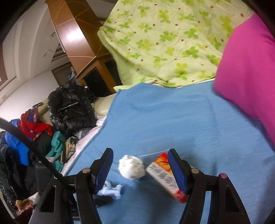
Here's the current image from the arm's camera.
In camera coordinates, the tissue at pixel (131, 166) has a depth of 214 mm.
The distance between the camera and the surface at (111, 45) comes out to 733 mm.
From where the picture was taken, the surface at (136, 189) is about 193 mm away.
